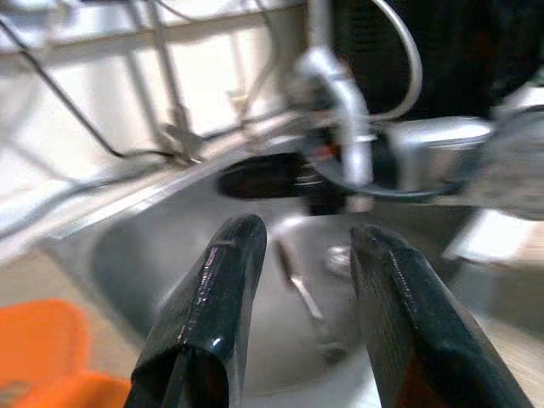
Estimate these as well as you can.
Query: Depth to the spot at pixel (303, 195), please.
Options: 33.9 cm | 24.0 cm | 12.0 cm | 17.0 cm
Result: 24.0 cm
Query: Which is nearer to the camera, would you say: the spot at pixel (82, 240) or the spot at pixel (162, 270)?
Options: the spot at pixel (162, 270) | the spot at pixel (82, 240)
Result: the spot at pixel (82, 240)
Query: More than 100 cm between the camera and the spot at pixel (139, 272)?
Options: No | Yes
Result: No
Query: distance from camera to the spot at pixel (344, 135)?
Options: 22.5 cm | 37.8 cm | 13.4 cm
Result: 22.5 cm
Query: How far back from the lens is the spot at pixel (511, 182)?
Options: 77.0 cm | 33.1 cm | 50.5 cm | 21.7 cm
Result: 21.7 cm
